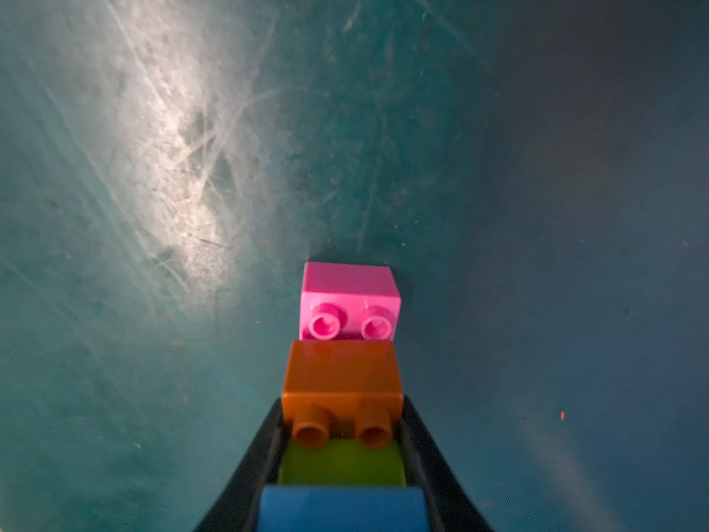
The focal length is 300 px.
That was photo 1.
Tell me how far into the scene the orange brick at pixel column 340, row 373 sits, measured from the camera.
80 mm
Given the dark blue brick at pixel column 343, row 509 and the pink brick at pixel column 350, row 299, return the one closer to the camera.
the dark blue brick
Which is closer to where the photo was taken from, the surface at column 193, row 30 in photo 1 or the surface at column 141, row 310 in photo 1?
the surface at column 193, row 30 in photo 1
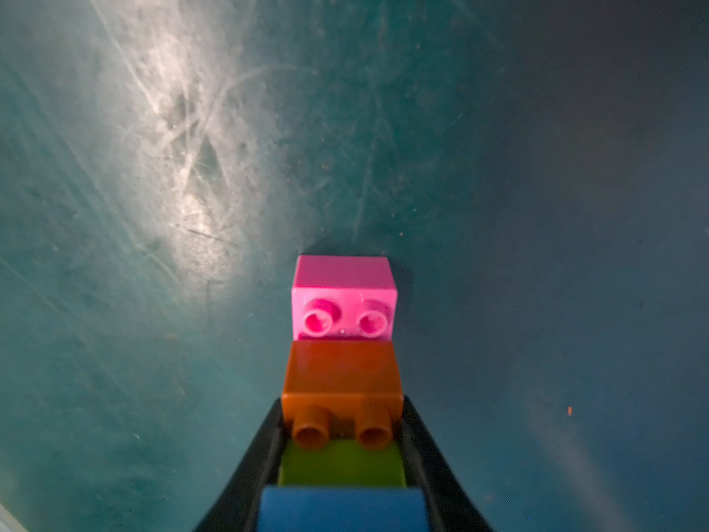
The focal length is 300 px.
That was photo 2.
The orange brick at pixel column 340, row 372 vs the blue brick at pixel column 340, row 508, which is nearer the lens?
the blue brick
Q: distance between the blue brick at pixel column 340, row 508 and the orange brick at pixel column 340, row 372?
29 mm
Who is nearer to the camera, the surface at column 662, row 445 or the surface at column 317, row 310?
the surface at column 317, row 310
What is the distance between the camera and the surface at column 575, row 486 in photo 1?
185 mm
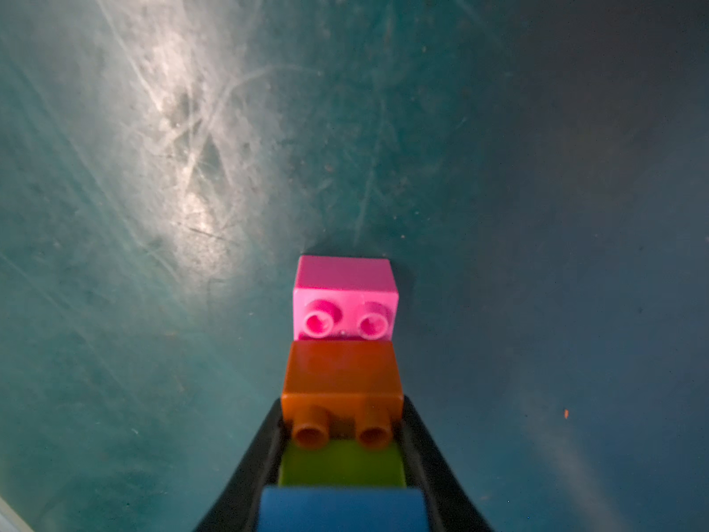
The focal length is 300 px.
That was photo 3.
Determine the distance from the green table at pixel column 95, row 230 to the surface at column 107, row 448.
120 mm
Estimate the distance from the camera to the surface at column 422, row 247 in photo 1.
109 mm
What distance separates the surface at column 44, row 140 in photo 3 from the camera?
80 mm
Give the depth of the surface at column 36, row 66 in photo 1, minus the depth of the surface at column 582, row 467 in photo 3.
-99 mm
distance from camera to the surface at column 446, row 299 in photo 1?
120 mm
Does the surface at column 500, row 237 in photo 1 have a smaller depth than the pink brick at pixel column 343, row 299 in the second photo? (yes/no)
no
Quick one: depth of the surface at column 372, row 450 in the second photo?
77 mm
